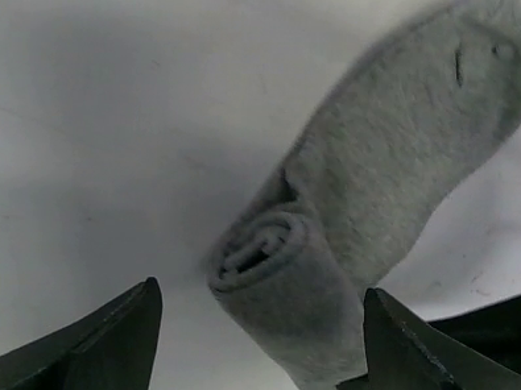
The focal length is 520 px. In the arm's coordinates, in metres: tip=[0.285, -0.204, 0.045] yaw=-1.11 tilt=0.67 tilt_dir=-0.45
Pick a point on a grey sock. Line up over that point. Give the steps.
Grey sock: at (389, 193)
Going straight down, the gripper lands at: (207, 242)
Offset right in the image ≈ 0.078 m
Offset up in the image ≈ 0.002 m
Image right, in the arm's axes = (cos(yaw), sin(yaw)) = (cos(-1.11), sin(-1.11)) = (0.445, -0.896)
Image up, in the arm's axes = (-sin(yaw), cos(yaw)) = (0.896, 0.445)
Move = offset right × image right + offset up × image up = 0.078 × (0.445, -0.896) + 0.002 × (0.896, 0.445) = (0.037, -0.069) m
Goal = tip + move = (0.285, -0.204) + (0.037, -0.069) = (0.322, -0.273) m
Length of the move = √(0.037² + (-0.069)²) = 0.078 m
Lined up already (within 0.02 m)? 0.078 ≥ 0.02, so no
